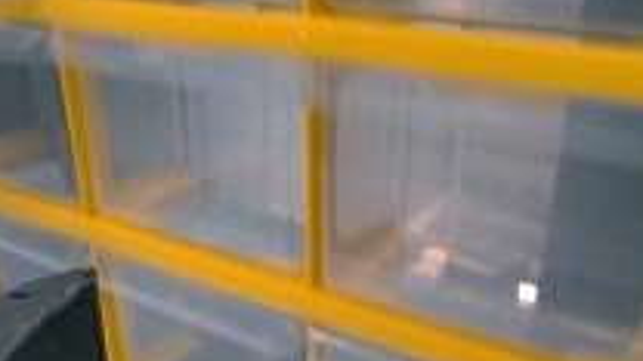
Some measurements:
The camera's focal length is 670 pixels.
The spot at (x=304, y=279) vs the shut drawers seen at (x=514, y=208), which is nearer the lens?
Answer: shut drawers seen at (x=514, y=208)
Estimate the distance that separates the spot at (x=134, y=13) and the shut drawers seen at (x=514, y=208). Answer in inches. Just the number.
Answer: 5.9
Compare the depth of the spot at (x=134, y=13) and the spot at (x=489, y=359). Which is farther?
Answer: spot at (x=134, y=13)
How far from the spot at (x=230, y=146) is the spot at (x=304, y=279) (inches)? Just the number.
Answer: 2.2
